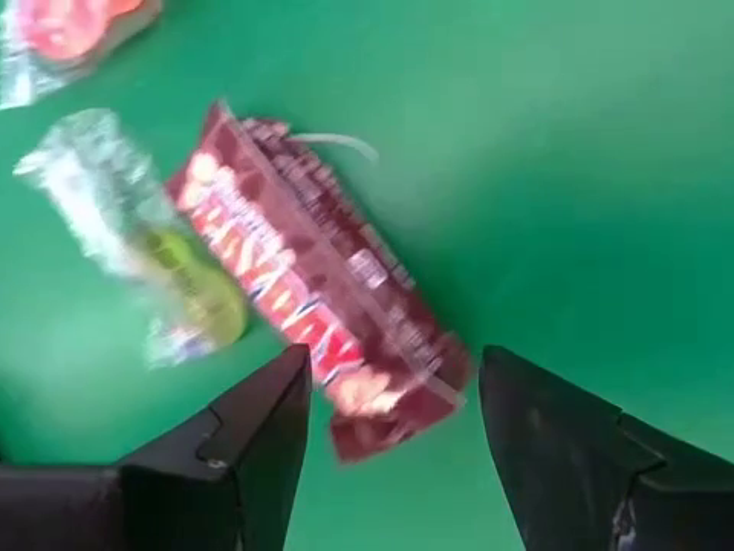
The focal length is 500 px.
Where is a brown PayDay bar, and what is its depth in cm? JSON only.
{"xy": [257, 192], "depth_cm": 11.8}
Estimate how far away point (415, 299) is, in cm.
12.2
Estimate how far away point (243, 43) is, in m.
0.135
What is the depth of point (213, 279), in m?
0.143
